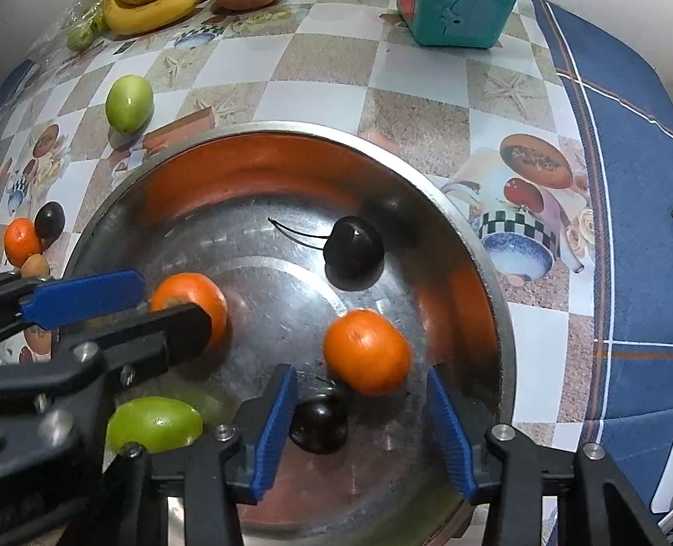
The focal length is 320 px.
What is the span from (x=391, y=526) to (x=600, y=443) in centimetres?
13.4

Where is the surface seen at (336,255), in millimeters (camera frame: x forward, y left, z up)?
(145, 0, 8)

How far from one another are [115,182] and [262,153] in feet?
0.414

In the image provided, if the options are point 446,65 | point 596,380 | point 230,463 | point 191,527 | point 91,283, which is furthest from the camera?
point 446,65

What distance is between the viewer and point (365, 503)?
127mm

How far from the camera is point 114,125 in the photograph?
17.2cm

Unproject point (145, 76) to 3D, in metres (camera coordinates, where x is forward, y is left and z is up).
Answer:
(0.210, 0.173, 0.177)

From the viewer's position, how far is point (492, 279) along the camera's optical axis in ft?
0.391

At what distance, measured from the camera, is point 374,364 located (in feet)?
0.393

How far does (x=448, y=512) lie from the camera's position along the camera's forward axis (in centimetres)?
10.1

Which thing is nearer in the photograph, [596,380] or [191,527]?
[191,527]

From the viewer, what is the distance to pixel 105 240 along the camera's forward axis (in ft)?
0.480

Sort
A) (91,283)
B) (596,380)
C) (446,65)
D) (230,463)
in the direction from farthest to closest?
1. (446,65)
2. (596,380)
3. (91,283)
4. (230,463)

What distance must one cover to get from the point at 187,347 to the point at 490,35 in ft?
0.912

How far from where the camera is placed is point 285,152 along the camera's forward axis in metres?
0.150

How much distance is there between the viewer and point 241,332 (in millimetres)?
155

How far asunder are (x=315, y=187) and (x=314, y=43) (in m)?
0.138

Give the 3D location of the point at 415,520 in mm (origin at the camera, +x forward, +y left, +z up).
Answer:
(109, -33, -111)

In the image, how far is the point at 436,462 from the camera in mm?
125

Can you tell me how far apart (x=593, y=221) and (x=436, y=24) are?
173mm

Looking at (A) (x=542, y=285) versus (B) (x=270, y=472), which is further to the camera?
(A) (x=542, y=285)

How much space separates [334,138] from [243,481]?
5.39 inches

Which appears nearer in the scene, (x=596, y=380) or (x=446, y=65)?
(x=596, y=380)
